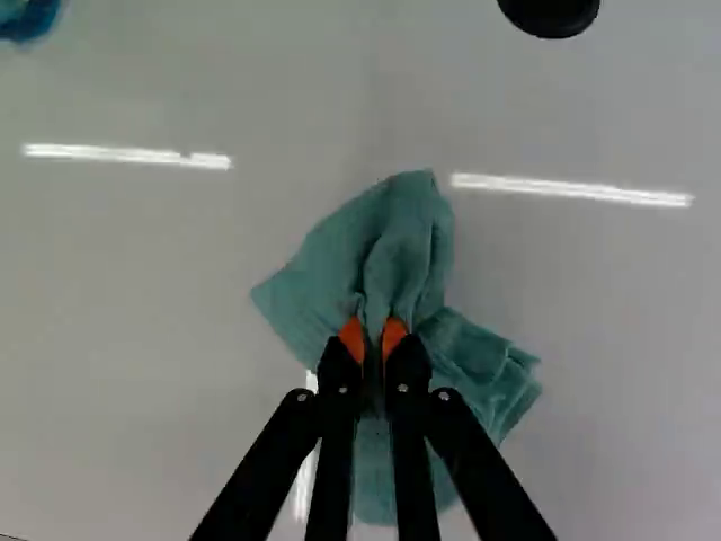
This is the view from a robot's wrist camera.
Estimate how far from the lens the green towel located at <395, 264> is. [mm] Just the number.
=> 158
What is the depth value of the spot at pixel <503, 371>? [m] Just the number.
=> 0.190
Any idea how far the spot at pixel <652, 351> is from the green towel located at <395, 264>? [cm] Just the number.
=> 22.5
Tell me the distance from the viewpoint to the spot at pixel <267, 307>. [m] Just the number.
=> 0.190
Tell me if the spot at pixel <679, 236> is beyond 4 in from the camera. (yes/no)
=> Yes
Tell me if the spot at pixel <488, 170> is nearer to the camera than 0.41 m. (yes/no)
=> Yes
